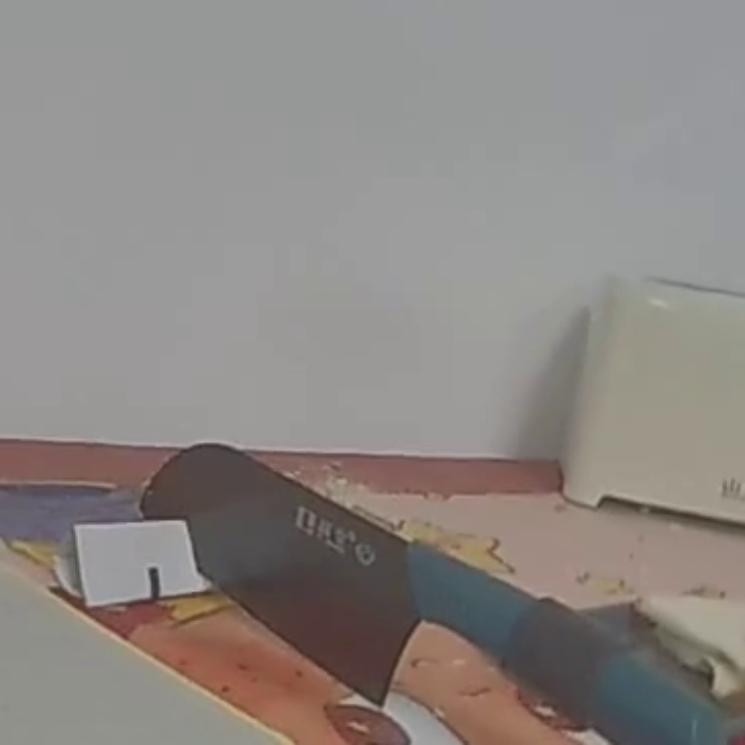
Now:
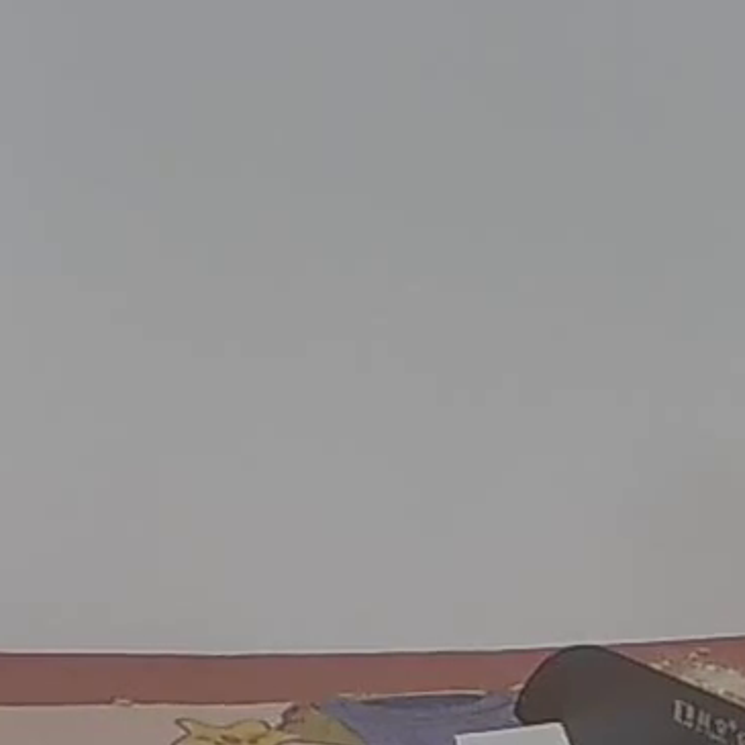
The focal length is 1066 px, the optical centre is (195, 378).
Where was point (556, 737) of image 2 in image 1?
[178, 535]
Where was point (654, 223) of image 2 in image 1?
[338, 38]
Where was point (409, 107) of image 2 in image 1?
out of view
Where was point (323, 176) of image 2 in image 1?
out of view
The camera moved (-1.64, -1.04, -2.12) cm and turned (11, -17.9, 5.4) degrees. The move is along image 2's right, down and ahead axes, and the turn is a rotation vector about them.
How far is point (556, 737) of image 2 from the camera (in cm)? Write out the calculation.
In image 1: (178, 535)
Lens distortion: too large to triangulate
Estimated depth ≈ 43.7 cm
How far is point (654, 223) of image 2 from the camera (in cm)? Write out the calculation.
In image 1: (338, 38)
Lens distortion: too large to triangulate
Estimated depth ≈ 70.6 cm
